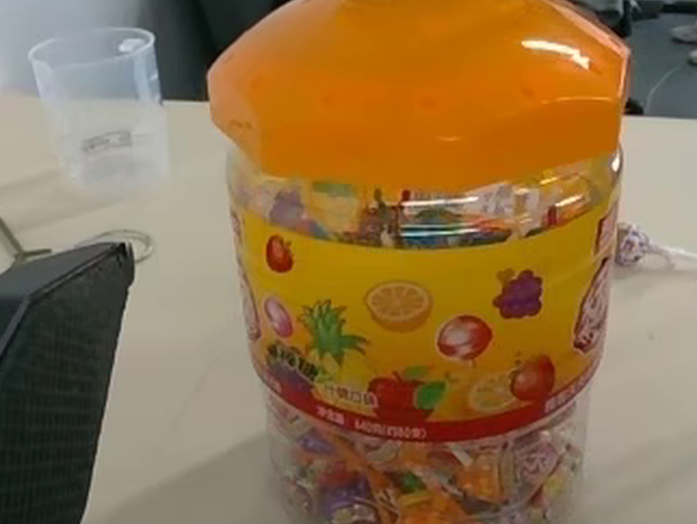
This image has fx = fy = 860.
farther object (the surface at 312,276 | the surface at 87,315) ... The surface at 312,276.
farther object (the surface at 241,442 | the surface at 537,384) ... The surface at 241,442.
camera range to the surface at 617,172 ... 11.0 inches.
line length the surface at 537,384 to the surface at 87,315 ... 8.8 inches.
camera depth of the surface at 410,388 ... 11.3 inches.
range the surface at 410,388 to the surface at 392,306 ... 1.3 inches.
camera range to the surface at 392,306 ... 10.8 inches.
